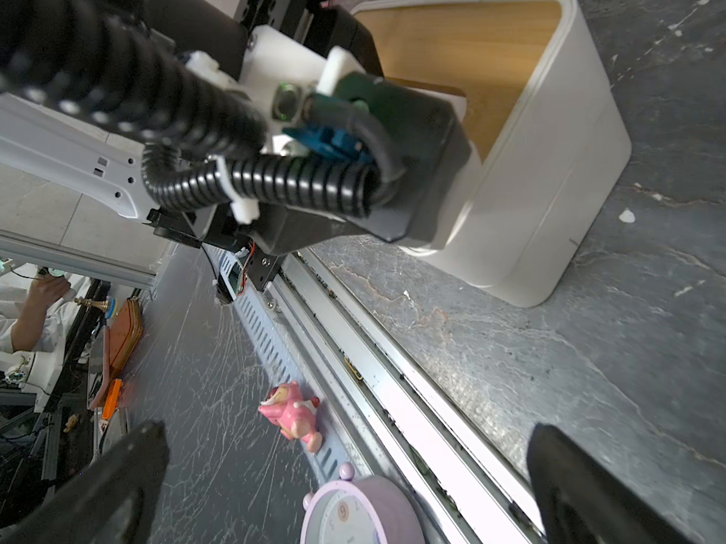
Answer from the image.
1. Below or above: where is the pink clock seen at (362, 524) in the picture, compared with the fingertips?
Below
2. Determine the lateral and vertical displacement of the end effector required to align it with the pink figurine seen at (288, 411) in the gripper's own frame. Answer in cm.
Left 5.7 cm / down 18.4 cm
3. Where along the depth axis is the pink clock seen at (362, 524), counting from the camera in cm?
Approximately 24.0 cm
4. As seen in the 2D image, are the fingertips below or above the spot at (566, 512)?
Above
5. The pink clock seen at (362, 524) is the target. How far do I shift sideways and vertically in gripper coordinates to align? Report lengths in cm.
Right 0.5 cm / down 17.9 cm
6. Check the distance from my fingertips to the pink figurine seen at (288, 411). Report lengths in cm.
Approximately 24.8 cm
